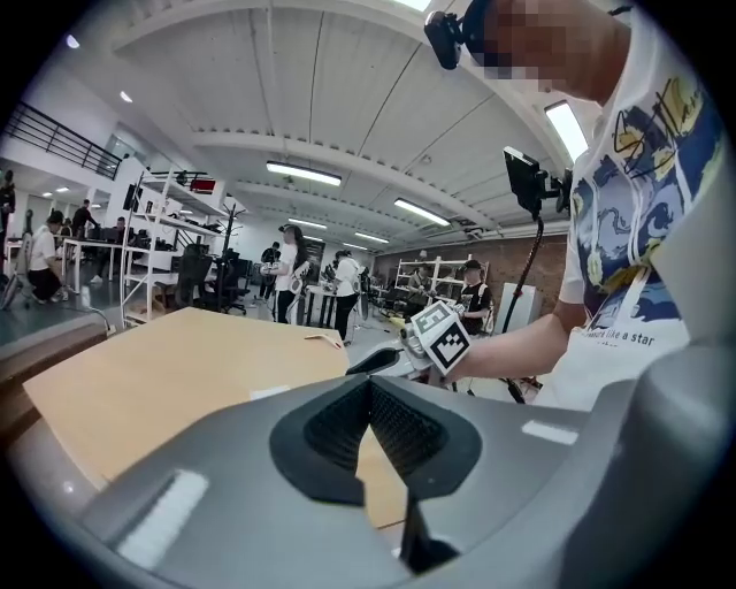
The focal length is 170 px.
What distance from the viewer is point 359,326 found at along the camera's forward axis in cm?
377.2

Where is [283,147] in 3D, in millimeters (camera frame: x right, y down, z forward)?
(-1155, -1978, 1788)

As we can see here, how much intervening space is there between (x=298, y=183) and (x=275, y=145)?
153.9 centimetres

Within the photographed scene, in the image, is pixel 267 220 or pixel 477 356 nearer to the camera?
pixel 477 356

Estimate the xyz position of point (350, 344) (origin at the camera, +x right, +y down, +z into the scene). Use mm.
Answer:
(-305, 824, 2735)

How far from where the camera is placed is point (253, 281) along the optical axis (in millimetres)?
5194

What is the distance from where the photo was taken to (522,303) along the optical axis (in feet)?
6.782

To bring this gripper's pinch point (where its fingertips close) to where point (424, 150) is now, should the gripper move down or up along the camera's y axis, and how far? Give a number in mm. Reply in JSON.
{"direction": "up", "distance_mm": 1866}

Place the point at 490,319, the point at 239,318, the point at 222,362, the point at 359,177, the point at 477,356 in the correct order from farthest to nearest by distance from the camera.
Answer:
the point at 359,177 → the point at 490,319 → the point at 239,318 → the point at 222,362 → the point at 477,356

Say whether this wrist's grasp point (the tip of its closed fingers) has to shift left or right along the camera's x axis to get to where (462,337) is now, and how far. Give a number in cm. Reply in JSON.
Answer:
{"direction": "right", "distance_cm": 12.4}

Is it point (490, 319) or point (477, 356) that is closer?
point (477, 356)

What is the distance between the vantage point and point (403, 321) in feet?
5.890

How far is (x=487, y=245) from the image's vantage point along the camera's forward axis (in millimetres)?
3365

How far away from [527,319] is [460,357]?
2.779 meters

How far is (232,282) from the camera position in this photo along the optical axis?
2.226 metres

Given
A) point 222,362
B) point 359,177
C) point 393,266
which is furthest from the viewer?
point 393,266

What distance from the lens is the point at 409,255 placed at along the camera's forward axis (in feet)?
16.930

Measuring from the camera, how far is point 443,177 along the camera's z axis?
7.333 ft

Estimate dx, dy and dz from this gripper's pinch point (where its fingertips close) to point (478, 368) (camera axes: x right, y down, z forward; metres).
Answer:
(0.174, 0.071, 0.136)

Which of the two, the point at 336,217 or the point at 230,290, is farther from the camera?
the point at 336,217

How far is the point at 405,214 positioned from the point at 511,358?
442.7 centimetres

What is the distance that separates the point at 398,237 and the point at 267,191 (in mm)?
3753

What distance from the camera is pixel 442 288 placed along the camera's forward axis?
4.389 metres

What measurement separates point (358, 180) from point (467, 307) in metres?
2.821

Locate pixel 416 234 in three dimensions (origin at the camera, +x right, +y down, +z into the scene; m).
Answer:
(1.387, -1.736, 4.778)

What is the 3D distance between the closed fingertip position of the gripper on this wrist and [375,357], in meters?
0.186

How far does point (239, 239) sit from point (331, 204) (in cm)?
344.1
